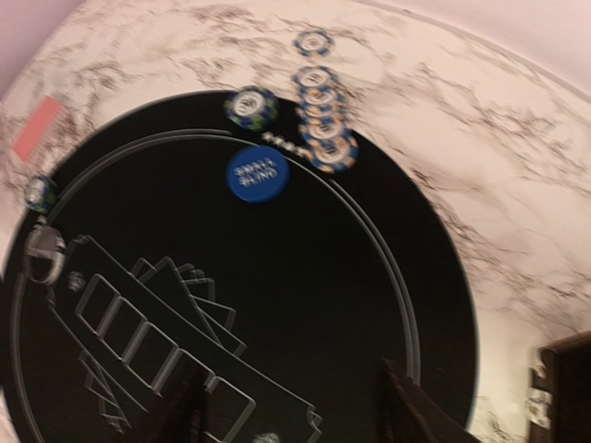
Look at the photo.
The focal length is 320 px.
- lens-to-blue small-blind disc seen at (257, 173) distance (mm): 249
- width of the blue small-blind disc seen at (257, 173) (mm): 49
